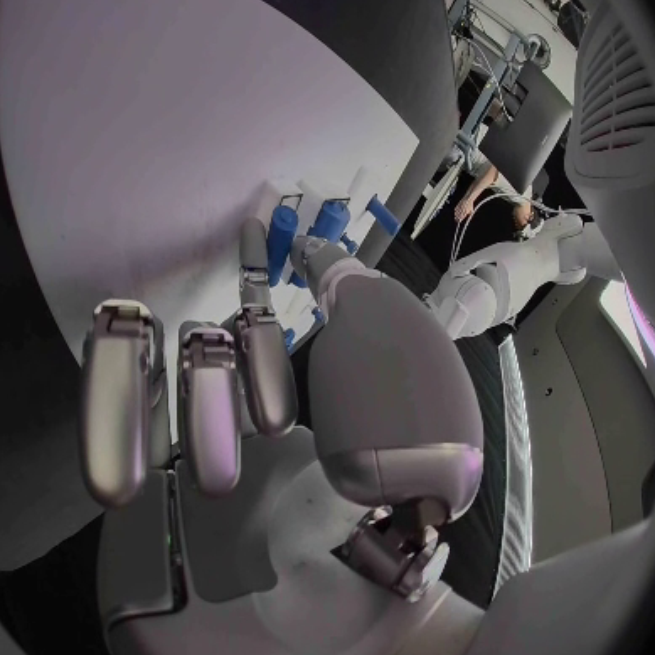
The camera is separated from point (460,164) by 124.5cm.
From the look of it, the board at (147,117) is 4.4cm from the camera.
Of point (261,115) and point (175,300), the one with the larger depth is point (175,300).
